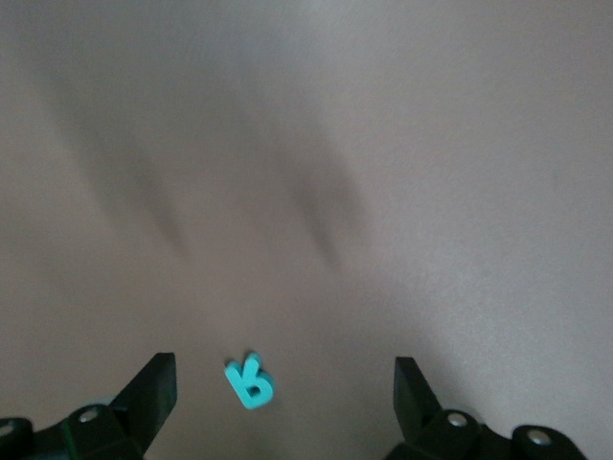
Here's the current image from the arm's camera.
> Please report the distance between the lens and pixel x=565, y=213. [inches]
8.5
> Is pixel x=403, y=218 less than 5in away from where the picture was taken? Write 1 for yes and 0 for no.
0
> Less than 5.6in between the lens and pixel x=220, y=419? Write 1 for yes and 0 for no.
0
